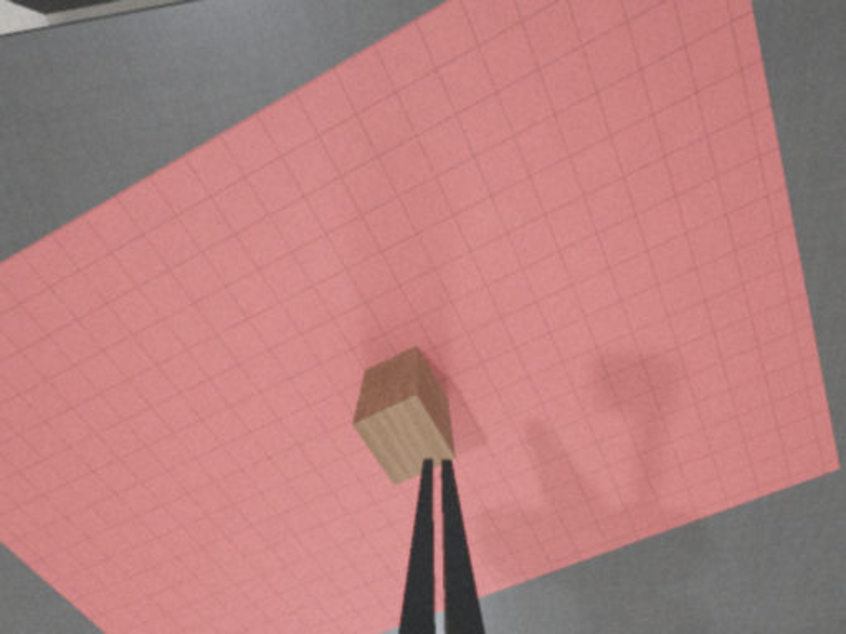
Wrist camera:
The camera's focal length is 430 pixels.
how far forward along the tool axis is the block near (403, 416) relative to the finger tips
I need it in inches. Number only. -> 2.2
How far does the point at (80, 590) sit from the gripper fingertips? I need it in inches. Number only. -> 13.6
Distance between end-effector fingertips and the point at (833, 525)? I need it in inches. Number only. -> 13.5
